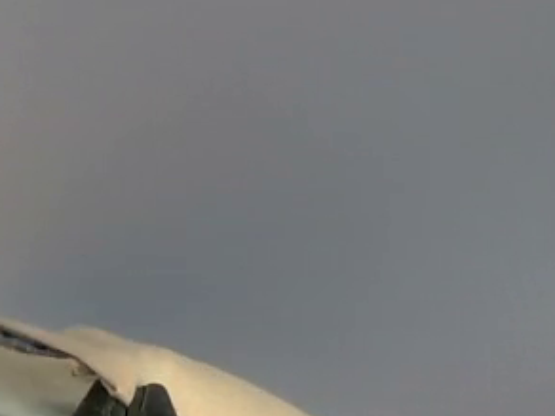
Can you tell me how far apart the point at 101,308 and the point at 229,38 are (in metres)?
0.250

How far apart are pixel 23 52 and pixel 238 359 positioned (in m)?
0.350

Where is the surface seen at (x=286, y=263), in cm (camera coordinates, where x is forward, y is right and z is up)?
(51.0, 0.5, -3.8)

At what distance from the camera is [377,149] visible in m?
0.431

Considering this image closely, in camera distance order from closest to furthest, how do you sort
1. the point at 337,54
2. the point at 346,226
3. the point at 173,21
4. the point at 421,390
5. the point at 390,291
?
the point at 173,21
the point at 337,54
the point at 346,226
the point at 390,291
the point at 421,390

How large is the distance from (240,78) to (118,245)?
152 mm

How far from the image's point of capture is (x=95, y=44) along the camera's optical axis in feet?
1.143

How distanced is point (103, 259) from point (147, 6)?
0.645 ft

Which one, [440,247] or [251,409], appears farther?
[440,247]

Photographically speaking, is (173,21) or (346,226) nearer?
(173,21)

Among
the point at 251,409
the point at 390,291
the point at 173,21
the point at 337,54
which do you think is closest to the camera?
the point at 251,409

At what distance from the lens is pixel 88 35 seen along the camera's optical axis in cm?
34.3

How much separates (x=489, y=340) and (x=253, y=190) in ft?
0.964

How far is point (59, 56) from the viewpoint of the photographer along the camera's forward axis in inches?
13.77

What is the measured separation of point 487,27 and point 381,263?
19.4cm

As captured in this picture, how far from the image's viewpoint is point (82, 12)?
0.334 meters

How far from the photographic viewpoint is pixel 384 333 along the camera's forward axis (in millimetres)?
608

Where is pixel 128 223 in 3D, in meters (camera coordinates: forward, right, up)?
(0.455, -0.092, -0.009)

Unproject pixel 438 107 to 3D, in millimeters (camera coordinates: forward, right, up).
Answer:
(411, 81, 50)

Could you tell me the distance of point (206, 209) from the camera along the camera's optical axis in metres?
0.454

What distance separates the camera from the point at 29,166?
1.324 feet

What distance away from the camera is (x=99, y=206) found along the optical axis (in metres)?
0.438

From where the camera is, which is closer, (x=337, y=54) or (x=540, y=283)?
(x=337, y=54)
